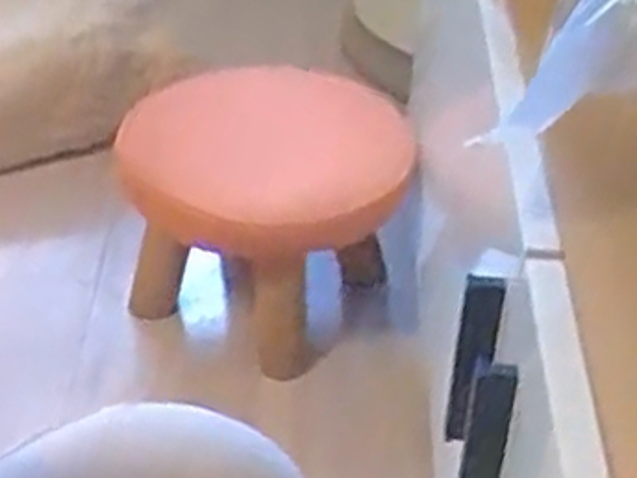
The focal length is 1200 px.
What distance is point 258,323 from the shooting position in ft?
4.054

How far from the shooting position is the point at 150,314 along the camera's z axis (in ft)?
4.206

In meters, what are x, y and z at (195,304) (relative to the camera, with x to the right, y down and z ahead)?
(-0.129, 0.069, 1.251)

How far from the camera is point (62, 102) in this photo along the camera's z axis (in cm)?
149.7

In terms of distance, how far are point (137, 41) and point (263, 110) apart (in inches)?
13.90

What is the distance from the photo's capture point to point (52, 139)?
1487 millimetres

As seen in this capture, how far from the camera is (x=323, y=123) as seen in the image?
1296 millimetres

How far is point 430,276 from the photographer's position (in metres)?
1.294

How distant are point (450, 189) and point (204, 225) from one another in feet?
0.841

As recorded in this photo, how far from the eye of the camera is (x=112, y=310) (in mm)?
1292

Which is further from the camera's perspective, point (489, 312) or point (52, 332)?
point (52, 332)

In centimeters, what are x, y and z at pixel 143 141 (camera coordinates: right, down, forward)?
(-18.7, -10.4, 128.0)

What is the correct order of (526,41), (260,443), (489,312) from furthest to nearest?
(526,41) → (489,312) → (260,443)

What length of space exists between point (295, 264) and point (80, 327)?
0.277m

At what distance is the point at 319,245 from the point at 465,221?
0.539ft

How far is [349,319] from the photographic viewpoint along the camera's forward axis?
1.287m

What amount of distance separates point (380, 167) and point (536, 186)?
2.141ft

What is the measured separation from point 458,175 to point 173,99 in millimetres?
310

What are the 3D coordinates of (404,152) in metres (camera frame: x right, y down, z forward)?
(0.090, -0.090, 1.269)

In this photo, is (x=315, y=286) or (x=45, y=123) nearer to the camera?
(x=315, y=286)

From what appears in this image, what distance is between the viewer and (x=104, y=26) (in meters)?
1.500

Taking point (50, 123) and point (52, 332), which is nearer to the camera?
point (52, 332)

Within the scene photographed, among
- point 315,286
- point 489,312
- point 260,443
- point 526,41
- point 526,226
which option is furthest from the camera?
point 315,286
